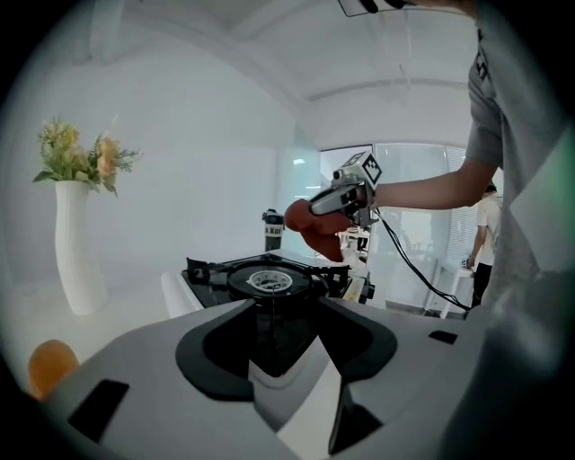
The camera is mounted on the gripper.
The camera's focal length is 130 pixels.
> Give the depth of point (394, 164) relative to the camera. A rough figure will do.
It's about 154 cm away.
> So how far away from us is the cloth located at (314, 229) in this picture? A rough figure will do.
I'd estimate 27 cm.
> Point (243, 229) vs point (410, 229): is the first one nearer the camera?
yes
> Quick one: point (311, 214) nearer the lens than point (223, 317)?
no
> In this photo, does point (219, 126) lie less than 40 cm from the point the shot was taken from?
no
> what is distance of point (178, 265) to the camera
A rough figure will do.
75 cm, roughly.
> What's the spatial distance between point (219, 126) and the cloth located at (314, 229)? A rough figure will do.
Close to 115 cm.
